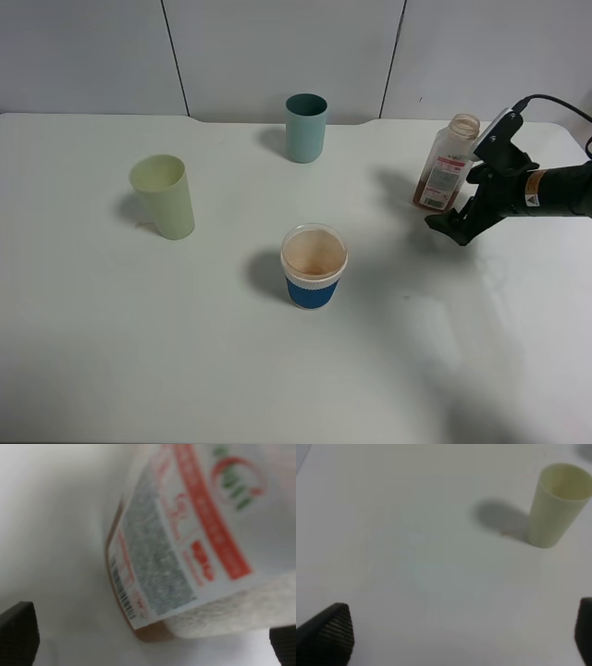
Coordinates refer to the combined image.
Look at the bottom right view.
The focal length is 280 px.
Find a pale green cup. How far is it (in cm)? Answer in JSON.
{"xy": [557, 503], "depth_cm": 33.1}
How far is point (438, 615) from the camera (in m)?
0.339
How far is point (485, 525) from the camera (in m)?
0.436
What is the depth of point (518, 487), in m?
0.494
